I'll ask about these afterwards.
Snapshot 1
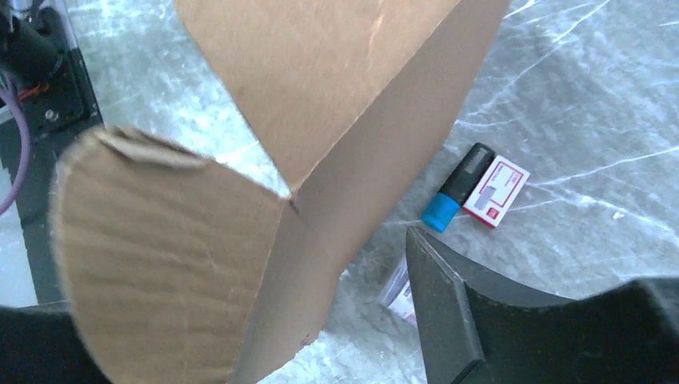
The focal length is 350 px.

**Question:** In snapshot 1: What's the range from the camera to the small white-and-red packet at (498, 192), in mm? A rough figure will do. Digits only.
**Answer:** 346

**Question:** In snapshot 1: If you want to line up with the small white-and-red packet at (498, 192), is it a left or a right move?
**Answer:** right

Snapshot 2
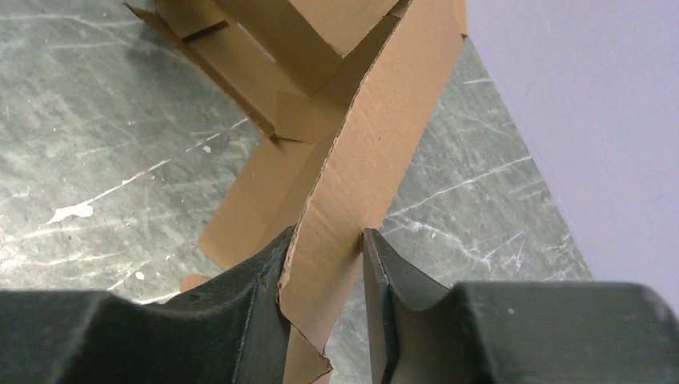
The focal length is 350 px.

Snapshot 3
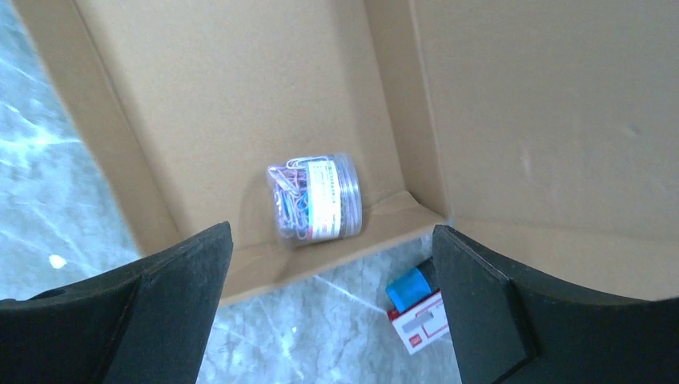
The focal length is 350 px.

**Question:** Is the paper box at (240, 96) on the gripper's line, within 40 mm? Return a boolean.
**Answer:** false

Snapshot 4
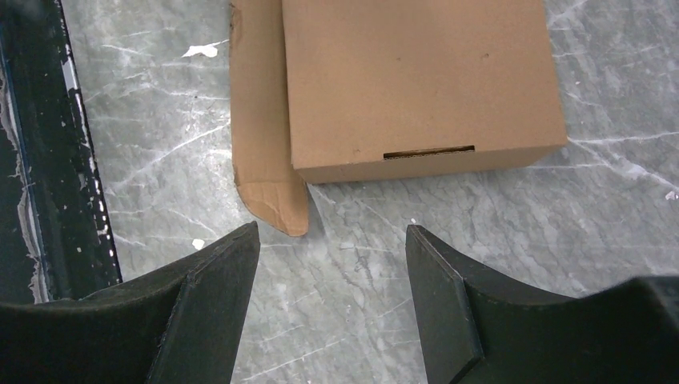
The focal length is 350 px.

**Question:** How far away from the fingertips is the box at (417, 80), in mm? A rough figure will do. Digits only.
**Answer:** 138

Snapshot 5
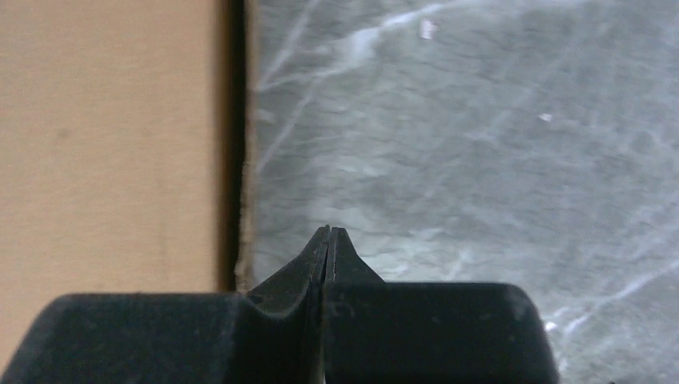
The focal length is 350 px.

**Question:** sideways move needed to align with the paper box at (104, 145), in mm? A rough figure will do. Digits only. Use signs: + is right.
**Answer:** -109

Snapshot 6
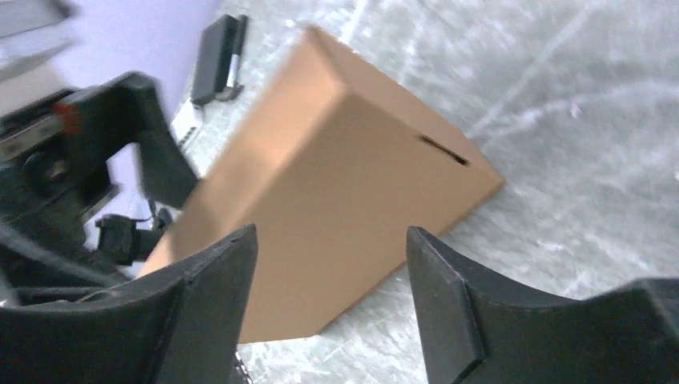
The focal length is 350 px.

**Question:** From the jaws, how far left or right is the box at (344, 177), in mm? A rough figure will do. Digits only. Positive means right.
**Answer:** 5

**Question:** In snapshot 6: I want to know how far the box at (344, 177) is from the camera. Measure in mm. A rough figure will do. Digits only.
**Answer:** 194

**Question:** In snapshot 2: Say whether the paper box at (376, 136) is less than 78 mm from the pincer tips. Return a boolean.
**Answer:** true

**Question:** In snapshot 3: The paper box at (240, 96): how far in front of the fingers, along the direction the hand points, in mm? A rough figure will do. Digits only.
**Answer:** 127

